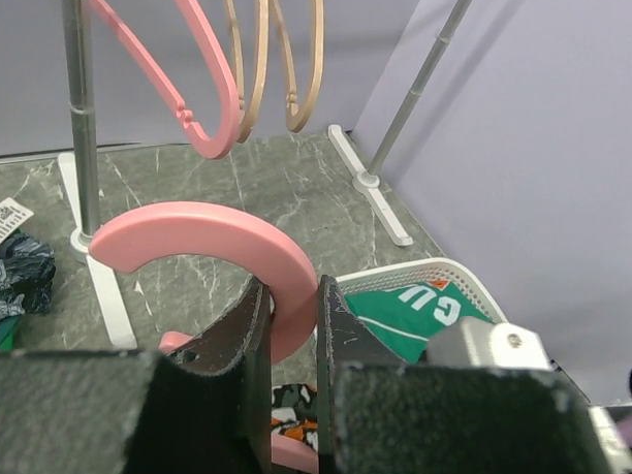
the green jersey seen at (417,311) depth value ... 62 cm
the point at (202,117) range from camera ... 81 cm
d(the point at (202,117), the green jersey seen at (417,311)) ... 56 cm
estimated 3D distance, the point at (49,199) to the point at (507,284) ... 85 cm
the point at (625,160) z distance from camera ... 62 cm
depth gap the point at (507,284) vs the point at (624,271) ... 17 cm
less depth (the point at (452,154) vs the point at (13,82)) ... the point at (13,82)
